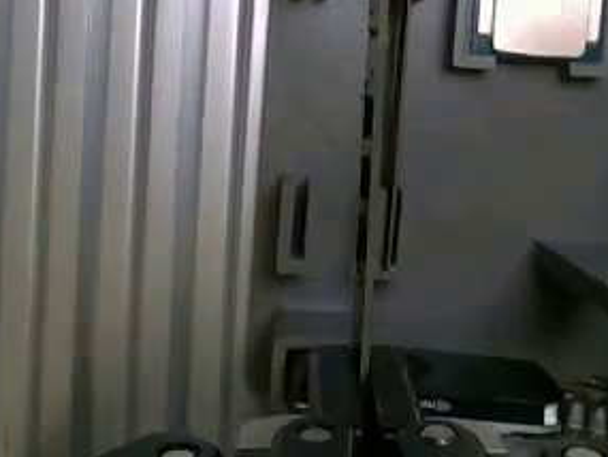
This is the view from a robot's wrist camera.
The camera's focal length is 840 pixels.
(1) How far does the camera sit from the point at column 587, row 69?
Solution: 33 centimetres.
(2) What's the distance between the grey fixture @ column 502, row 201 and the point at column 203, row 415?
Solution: 15 centimetres.
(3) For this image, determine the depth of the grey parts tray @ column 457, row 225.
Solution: 35 centimetres.
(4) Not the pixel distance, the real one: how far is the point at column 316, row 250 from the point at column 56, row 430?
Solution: 13 centimetres.
